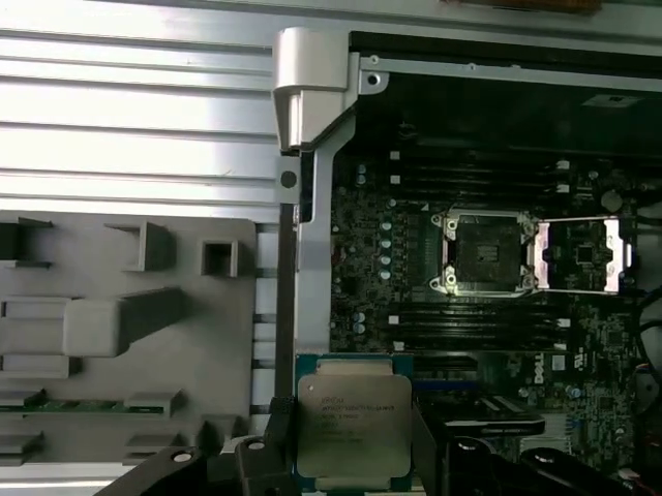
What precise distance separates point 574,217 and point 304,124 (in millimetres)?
288

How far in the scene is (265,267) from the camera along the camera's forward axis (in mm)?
364

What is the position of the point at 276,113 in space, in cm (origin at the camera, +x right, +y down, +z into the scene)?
(-2.8, -7.4, 21.7)

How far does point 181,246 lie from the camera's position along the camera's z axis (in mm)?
352

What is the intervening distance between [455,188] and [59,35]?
14.58 inches

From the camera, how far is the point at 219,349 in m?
0.352

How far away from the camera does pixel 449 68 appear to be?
205mm

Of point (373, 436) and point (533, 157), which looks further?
point (533, 157)

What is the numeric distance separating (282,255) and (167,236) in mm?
101

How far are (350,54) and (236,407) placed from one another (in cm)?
29.0

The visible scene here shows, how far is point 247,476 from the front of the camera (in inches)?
3.71

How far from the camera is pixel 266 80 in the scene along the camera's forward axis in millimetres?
368

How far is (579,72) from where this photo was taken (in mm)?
211

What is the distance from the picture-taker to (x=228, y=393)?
351 millimetres

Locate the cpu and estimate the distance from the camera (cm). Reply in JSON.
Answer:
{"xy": [352, 422], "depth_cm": 15.1}

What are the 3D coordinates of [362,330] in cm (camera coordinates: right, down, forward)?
(2.8, 6.4, 33.9)

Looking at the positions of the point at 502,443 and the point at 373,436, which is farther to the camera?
the point at 502,443
